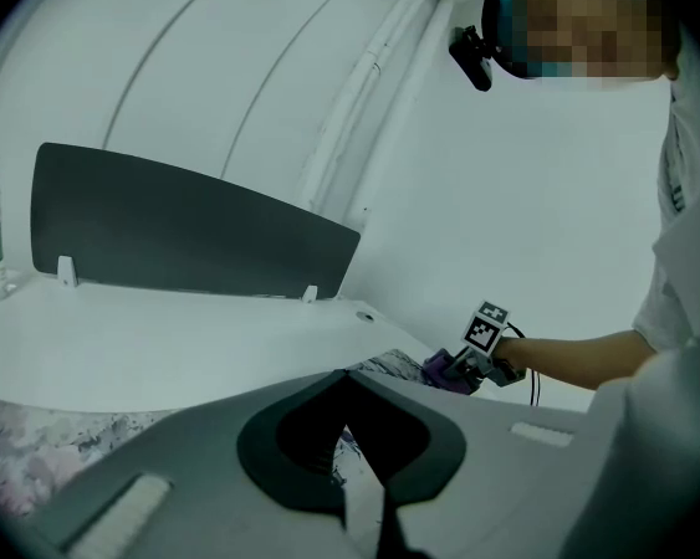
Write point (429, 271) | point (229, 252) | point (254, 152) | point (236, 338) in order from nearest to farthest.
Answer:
point (236, 338) < point (229, 252) < point (254, 152) < point (429, 271)

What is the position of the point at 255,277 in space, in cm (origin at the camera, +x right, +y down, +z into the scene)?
(-23.0, -0.5, 42.5)

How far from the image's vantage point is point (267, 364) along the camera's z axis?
276mm

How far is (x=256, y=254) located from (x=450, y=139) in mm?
768

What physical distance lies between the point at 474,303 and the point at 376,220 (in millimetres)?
488

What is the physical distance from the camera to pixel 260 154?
0.414 m

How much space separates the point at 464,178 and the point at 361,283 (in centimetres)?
56.7

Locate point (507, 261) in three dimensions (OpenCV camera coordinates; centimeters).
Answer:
(47.9, -5.6, 47.4)

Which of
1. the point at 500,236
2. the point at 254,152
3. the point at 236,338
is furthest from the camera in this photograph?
the point at 500,236

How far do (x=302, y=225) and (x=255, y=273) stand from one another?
16.6cm

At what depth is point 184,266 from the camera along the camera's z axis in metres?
0.304

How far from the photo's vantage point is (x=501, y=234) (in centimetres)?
48.2

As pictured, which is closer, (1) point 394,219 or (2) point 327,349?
(2) point 327,349

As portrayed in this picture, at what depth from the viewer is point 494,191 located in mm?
489

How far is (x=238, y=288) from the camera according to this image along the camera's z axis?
40.6cm

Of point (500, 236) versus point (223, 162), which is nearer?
point (223, 162)

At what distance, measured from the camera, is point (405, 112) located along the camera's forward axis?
1.804 feet

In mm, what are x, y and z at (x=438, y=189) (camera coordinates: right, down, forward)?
(317, -324, 603)

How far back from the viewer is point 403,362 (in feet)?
1.472

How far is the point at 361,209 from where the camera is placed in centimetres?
60.3

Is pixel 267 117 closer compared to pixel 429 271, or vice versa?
pixel 267 117

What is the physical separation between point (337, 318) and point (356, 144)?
597 millimetres

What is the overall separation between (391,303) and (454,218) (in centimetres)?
38.5
